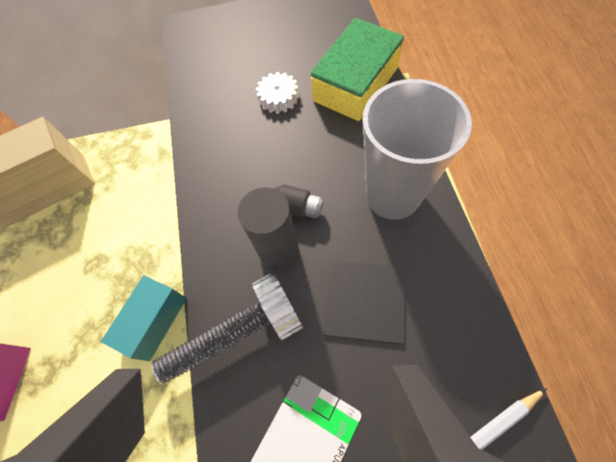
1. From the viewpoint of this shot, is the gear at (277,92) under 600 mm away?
Yes
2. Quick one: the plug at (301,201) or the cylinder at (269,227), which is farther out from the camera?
The plug
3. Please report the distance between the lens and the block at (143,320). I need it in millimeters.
About 271 mm
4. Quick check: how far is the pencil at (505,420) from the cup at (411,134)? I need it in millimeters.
About 219 mm
